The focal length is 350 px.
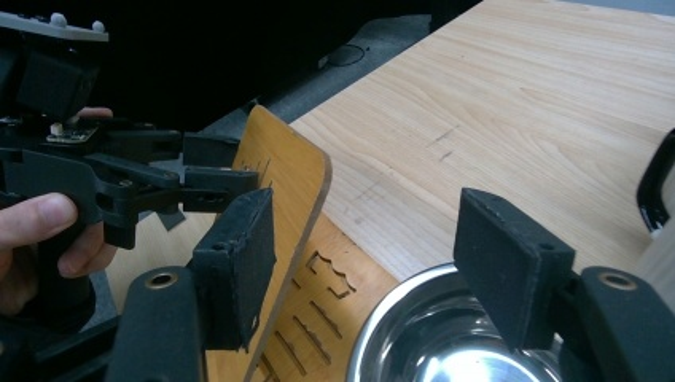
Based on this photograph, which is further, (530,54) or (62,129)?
(530,54)

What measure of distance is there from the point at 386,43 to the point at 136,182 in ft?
5.591

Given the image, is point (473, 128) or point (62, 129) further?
point (473, 128)

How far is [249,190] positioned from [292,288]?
9.0 centimetres

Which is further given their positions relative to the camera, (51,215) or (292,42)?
(292,42)

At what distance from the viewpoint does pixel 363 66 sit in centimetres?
161.0

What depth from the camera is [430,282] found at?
19.0 centimetres

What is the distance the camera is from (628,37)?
0.355m

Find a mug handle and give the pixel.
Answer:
(653, 187)

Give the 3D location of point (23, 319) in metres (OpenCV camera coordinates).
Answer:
(-0.185, 0.076, 0.203)

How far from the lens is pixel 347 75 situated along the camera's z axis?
5.230 ft

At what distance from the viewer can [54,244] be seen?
7.84 inches

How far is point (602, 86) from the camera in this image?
317mm

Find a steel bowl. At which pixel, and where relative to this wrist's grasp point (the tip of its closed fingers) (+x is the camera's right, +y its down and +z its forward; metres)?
[430, 341], offset (0.045, 0.079, 0.084)

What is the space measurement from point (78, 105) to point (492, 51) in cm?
39.9

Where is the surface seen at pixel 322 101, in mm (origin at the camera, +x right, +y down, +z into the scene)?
(-61, -393, 1513)

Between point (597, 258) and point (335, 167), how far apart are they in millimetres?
213

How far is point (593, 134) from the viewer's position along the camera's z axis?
285mm

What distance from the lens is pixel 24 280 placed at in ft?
0.659
